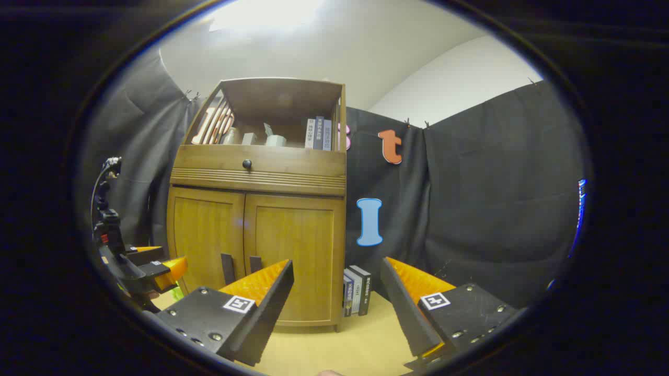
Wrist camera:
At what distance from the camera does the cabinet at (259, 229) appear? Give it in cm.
41.0 cm
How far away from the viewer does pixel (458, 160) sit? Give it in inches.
34.2 in
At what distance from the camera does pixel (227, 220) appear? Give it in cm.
38.6 cm
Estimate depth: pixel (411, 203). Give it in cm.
99.0 cm
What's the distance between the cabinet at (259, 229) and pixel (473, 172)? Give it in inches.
44.3 in
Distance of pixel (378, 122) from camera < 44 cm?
No
